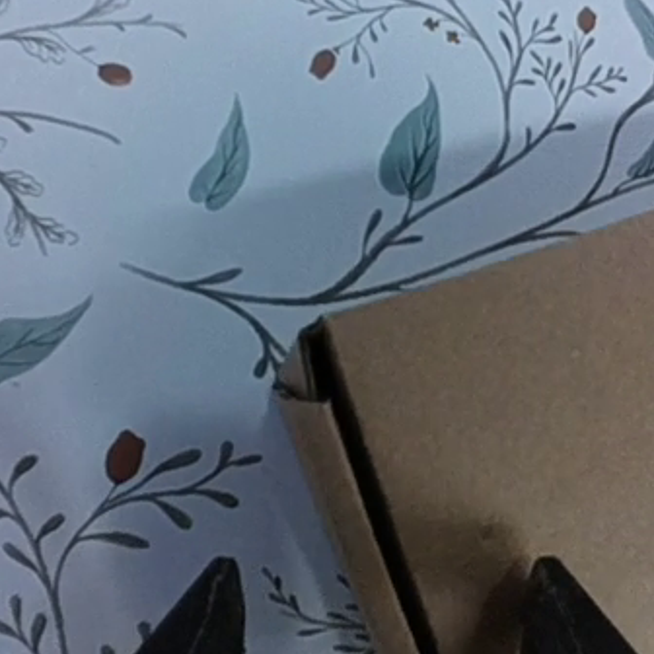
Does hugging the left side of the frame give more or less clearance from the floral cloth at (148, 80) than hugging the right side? Less.
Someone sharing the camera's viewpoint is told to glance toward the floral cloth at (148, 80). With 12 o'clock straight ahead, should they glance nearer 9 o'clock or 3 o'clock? 9 o'clock.
